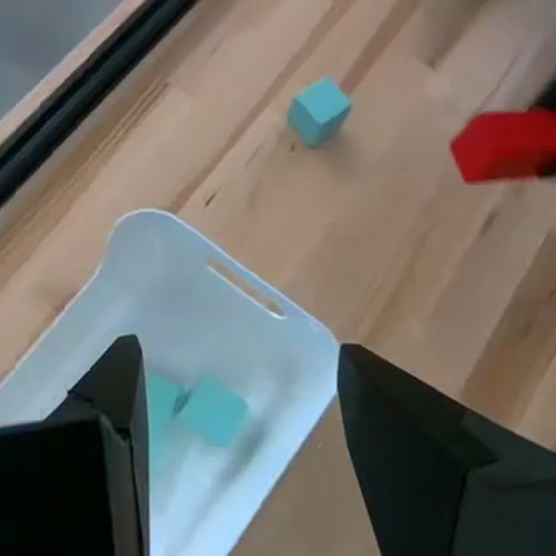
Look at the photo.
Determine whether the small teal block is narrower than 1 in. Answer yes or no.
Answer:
No.
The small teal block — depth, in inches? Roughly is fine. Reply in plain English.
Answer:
Somewhere near 13 in.
